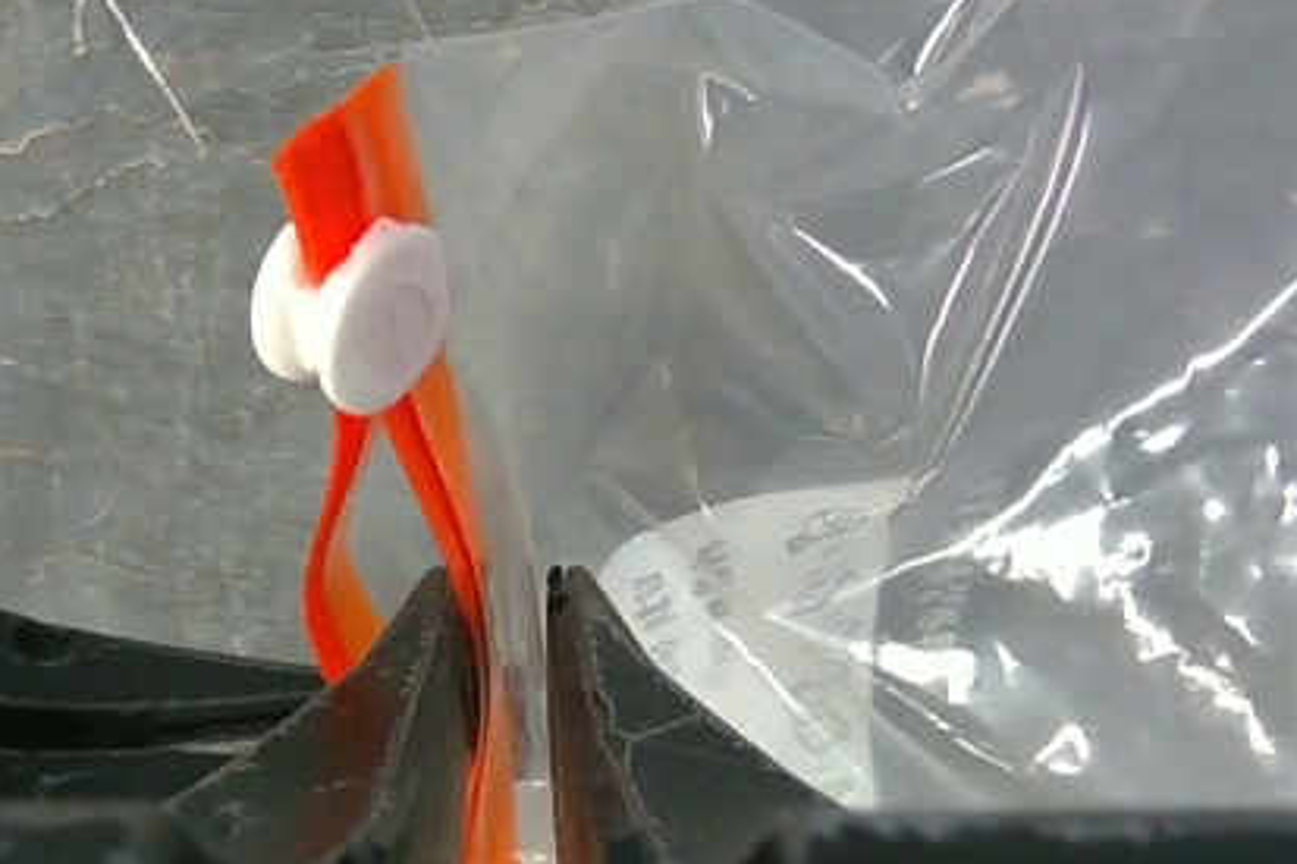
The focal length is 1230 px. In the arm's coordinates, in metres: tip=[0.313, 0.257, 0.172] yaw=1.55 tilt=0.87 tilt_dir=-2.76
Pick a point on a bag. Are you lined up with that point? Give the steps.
Bag: at (993, 296)
Spot straight below the gripper: (780, 450)
Offset right in the picture ≈ 0.046 m
Offset up in the picture ≈ 0.037 m
Picture right, in the arm's axes = (cos(yaw), sin(yaw)) = (cos(1.55), sin(1.55)) = (0.021, 1.000)
Picture up, in the arm's axes = (-sin(yaw), cos(yaw)) = (-1.000, 0.021)
Move = offset right × picture right + offset up × picture up = 0.046 × (0.021, 1.000) + 0.037 × (-1.000, 0.021) = (-0.036, 0.047) m
Target = tip + move = (0.313, 0.257) + (-0.036, 0.047) = (0.277, 0.304) m
Length of the move = √((-0.036)² + 0.047²) = 0.059 m
Lined up (within 0.02 m)? 0.059 ≥ 0.02, so no
